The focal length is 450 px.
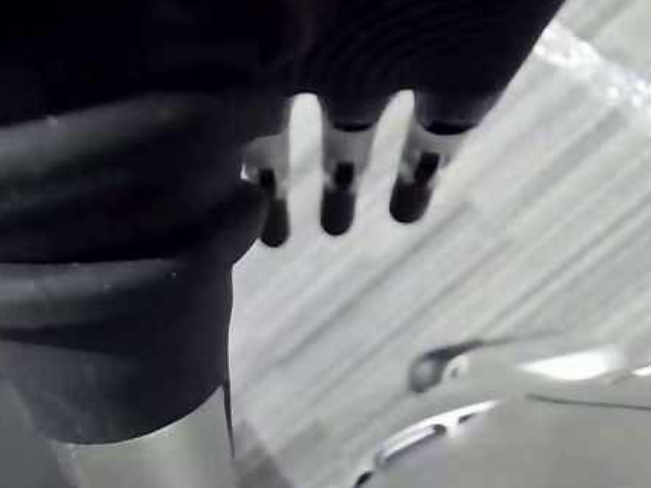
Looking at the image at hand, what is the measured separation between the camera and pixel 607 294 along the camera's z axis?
1.650 ft

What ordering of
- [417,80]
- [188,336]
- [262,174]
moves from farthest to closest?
[262,174] > [417,80] > [188,336]

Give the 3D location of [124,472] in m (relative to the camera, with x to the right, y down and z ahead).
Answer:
(-0.034, 0.038, 0.069)

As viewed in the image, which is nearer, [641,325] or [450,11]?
[450,11]

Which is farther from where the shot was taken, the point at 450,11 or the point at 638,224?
the point at 638,224

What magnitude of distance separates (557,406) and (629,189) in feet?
1.40

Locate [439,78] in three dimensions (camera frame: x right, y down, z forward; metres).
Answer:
(0.020, -0.030, 0.086)

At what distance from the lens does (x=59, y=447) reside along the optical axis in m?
0.07

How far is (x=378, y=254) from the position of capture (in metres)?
0.60

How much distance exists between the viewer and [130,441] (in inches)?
2.64

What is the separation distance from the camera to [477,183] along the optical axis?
0.57 metres

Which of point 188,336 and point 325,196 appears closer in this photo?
point 188,336

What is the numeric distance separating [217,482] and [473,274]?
1.686ft

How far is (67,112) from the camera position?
0.04 m

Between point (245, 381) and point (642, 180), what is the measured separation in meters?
0.55

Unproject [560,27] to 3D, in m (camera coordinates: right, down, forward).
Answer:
(0.279, -0.257, 0.573)

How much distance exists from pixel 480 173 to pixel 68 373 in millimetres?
572

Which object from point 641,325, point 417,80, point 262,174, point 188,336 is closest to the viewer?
point 188,336

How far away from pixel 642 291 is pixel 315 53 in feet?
1.80

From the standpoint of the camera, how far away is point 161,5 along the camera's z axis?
4.4 cm

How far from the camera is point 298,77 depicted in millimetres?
73

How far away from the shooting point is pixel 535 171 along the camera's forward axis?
21.69 inches

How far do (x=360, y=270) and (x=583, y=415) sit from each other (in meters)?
0.43
